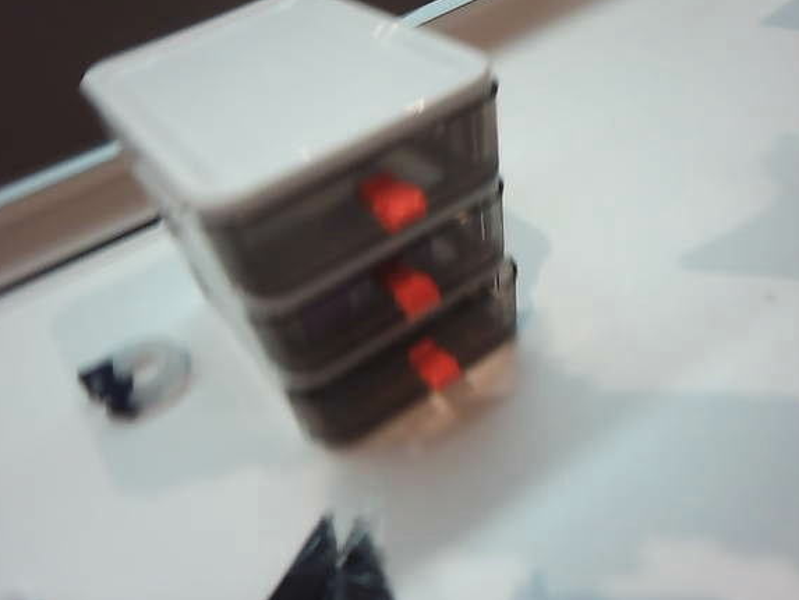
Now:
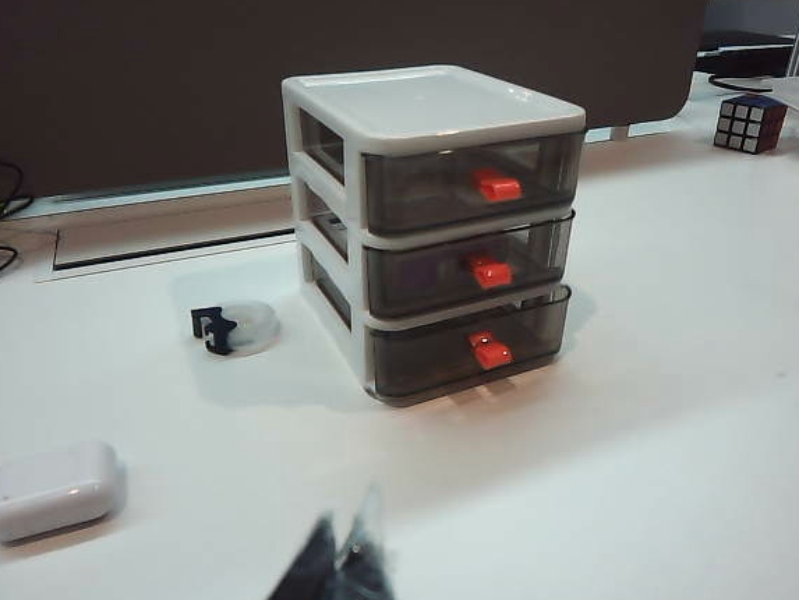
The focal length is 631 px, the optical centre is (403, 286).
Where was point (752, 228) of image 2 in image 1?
[707, 75]
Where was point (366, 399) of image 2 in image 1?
[306, 444]
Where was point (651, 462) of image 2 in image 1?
[640, 462]
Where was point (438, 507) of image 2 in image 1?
[412, 592]
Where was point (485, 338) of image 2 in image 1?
[427, 352]
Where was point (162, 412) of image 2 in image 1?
[73, 526]
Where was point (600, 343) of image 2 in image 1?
[559, 296]
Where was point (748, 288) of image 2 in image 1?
[713, 169]
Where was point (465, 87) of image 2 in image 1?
[328, 30]
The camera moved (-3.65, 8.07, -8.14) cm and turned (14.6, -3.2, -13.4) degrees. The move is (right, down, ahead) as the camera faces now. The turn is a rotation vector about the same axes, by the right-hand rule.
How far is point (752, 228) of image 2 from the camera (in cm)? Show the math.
In image 1: (707, 75)
Lens distortion: small
With the camera's turn undone = (707, 75) rotated by (-14.6, 3.2, 13.4) degrees = (762, 316)
Disparity in y = 316 - 228 = 88 px
Pixels from centre = 316 - 286 = 30 px
Depth = (focal length × move down - pixels from centre × move ahead) / disparity = (631 × 8.07 - 30 × (-8.14)) / 88 = (5092.17 - (-244.2)) / 88 = 5336.37 / 88 = 60.6 cm
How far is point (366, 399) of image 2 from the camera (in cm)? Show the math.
In image 1: (306, 444)
Lens distortion: small
With the camera's turn undone = (306, 444) rotated by (-14.6, 3.2, 13.4) degrees = (277, 600)
Disparity in y = 600 - 399 = 201 px
Pixels from centre = 600 - 286 = 314 px
Depth = (focal length × move down - pixels from centre × move ahead) / disparity = (631 × 8.07 - 314 × (-8.14)) / 201 = (5092.17 - (-2555.96)) / 201 = 7648.13 / 201 = 38.1 cm
